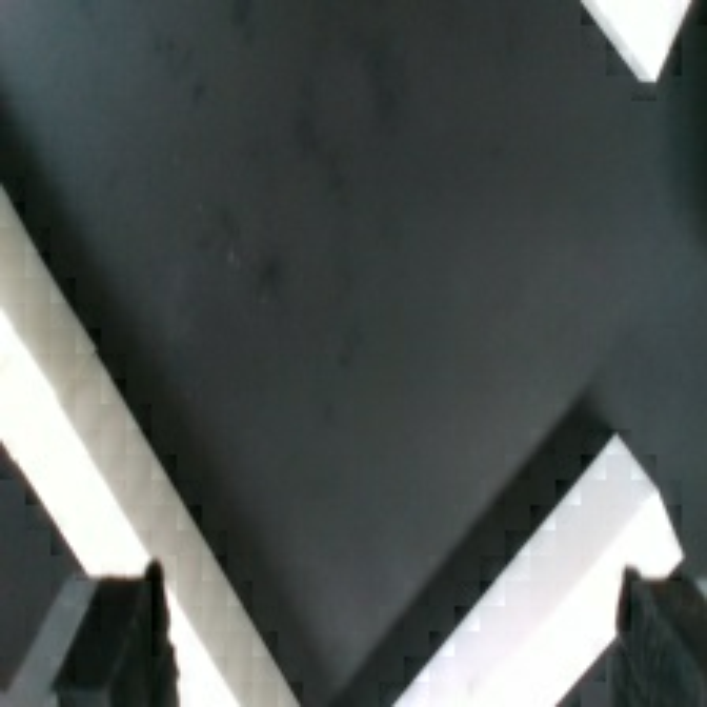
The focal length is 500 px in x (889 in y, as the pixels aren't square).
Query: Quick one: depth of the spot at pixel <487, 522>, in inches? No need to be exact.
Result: Around 8 inches.
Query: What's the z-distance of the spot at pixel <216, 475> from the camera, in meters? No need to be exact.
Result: Somewhere near 0.21 meters.
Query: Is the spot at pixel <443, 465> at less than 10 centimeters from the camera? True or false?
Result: false
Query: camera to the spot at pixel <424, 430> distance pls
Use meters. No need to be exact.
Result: The spot at pixel <424, 430> sits about 0.21 meters away.
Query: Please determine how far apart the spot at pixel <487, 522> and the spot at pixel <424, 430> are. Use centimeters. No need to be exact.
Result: That's roughly 4 centimeters.
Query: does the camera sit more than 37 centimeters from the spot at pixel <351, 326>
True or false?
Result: false
